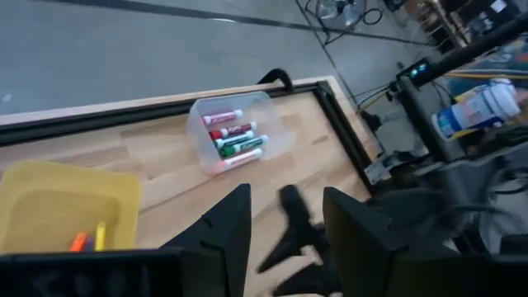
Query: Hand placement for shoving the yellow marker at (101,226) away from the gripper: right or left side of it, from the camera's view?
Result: right
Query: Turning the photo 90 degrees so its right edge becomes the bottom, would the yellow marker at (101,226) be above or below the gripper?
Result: above
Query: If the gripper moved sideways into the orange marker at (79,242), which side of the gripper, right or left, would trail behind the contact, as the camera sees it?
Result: right
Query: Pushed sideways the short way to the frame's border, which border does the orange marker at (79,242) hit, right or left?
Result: left
